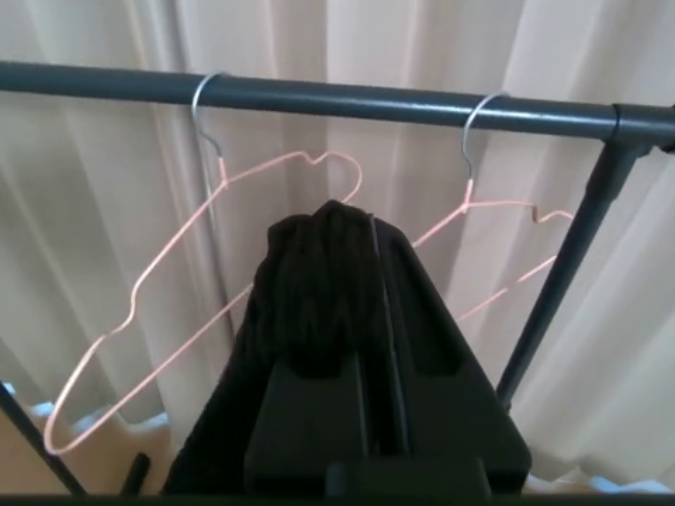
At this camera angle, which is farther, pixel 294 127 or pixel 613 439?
pixel 613 439

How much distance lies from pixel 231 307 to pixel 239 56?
459 millimetres

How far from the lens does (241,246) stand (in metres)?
0.797

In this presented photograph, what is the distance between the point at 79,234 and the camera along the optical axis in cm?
86.8

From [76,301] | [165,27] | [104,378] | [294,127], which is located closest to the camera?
[165,27]

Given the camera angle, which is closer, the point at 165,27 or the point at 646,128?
the point at 646,128

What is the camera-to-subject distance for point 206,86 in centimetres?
32.8

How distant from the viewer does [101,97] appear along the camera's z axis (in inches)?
13.51

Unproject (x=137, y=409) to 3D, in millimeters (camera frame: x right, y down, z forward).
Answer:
(-585, 458, 1312)

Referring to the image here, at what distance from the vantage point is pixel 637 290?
2.609 feet

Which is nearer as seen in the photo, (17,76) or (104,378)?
(17,76)

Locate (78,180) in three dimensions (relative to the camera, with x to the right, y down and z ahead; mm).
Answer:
(-453, -127, 782)

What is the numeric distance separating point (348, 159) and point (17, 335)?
3.314 ft

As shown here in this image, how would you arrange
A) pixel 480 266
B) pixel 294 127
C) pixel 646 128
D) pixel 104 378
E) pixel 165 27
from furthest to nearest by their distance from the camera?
pixel 104 378 > pixel 480 266 > pixel 294 127 > pixel 165 27 > pixel 646 128

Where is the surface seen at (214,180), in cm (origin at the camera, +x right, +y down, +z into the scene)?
(-19.0, -11.2, 70.3)

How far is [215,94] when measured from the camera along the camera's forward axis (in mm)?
327

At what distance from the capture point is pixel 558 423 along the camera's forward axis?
3.653 ft

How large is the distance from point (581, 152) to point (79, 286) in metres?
0.981

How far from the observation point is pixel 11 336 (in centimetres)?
112.7

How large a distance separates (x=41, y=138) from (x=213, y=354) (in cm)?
56.3

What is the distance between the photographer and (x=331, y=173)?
684mm

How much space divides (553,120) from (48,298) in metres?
1.114

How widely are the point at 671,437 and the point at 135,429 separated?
144.7 cm
